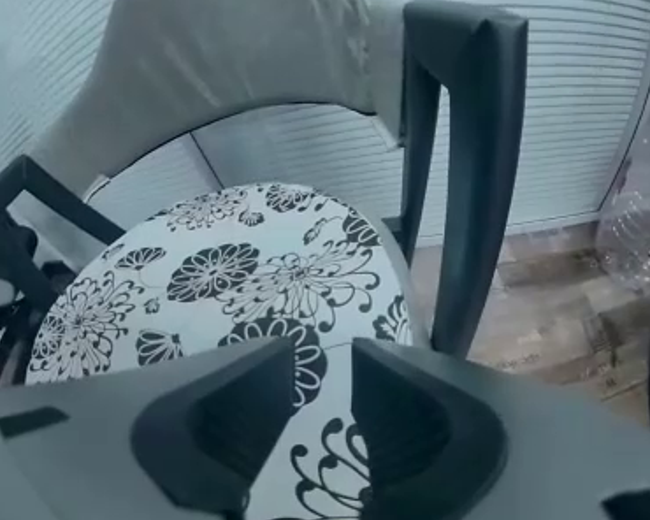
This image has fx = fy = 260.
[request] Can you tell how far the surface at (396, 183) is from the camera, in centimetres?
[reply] The depth is 58.0 centimetres.
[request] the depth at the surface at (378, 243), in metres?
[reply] Its depth is about 0.190 metres.
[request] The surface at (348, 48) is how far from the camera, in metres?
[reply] I'd say 0.196 metres.
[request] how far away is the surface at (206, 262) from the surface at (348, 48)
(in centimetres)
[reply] About 24.5 centimetres apart.
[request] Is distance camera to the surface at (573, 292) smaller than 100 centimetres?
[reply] Yes
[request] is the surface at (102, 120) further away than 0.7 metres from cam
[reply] No
